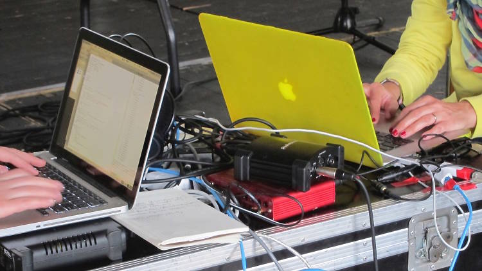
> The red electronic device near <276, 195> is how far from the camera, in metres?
About 1.746 metres
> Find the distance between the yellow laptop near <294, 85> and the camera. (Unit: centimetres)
About 192.1 centimetres
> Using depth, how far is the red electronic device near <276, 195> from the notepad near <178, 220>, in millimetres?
About 162 millimetres
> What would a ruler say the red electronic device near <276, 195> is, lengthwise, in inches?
About 8.1 inches
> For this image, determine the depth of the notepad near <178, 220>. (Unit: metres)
About 1.704 metres
